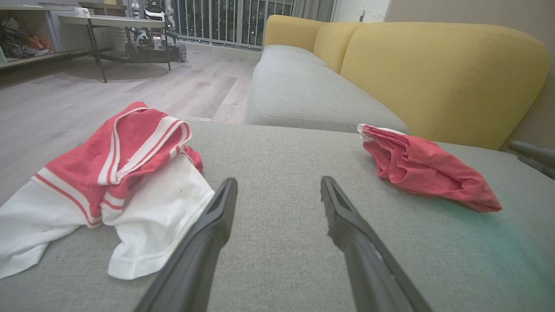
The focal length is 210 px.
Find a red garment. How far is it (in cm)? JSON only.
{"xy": [425, 170], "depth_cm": 28.2}
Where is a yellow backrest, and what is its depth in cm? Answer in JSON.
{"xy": [455, 75], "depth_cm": 62.3}
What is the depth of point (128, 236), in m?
0.194
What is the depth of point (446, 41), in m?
0.678
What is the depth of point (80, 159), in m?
0.224
